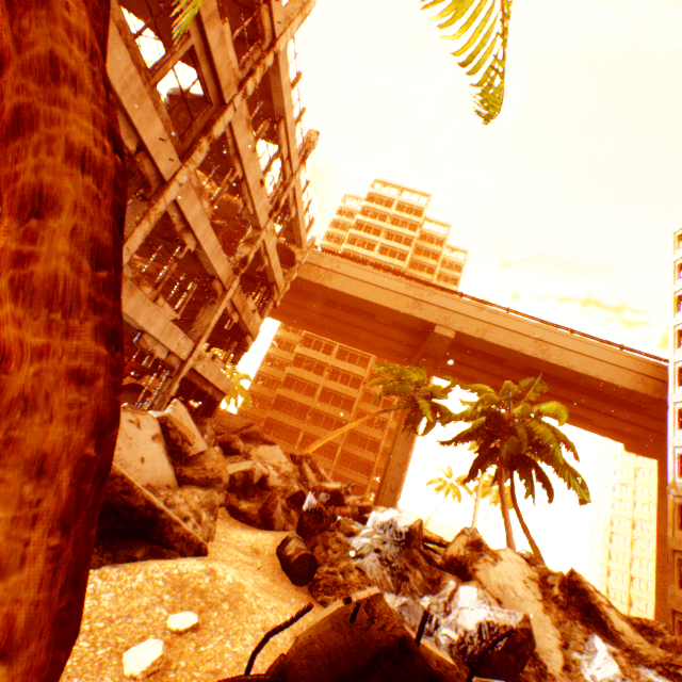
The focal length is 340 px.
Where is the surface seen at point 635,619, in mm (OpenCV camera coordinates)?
(6413, 6065, 7422)

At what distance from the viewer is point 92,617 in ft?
9.34

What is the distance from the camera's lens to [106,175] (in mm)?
1022

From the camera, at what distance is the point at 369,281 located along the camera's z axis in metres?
29.0

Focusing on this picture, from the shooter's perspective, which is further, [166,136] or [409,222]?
[409,222]

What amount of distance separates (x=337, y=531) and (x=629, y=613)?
7854cm

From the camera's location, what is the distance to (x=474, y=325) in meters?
28.0

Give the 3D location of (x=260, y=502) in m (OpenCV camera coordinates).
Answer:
(-2.34, 4.69, 9.91)

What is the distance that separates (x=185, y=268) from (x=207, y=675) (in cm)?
1258

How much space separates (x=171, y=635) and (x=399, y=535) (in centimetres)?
491

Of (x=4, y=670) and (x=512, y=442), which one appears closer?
(x=4, y=670)

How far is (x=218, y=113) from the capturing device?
9078 mm

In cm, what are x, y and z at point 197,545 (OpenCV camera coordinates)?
(-206, 294, 491)

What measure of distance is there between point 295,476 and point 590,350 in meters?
26.5

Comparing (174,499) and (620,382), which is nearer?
(174,499)

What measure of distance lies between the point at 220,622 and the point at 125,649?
3.08ft

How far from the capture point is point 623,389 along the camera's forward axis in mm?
26703

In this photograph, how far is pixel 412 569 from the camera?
661cm

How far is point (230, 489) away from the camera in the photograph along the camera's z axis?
9727mm

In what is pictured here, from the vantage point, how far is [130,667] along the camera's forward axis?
2377mm

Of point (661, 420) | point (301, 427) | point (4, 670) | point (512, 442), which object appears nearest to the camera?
point (4, 670)

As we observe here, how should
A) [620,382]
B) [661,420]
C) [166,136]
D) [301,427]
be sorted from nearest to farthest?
[166,136], [620,382], [661,420], [301,427]

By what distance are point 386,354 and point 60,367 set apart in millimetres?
37446
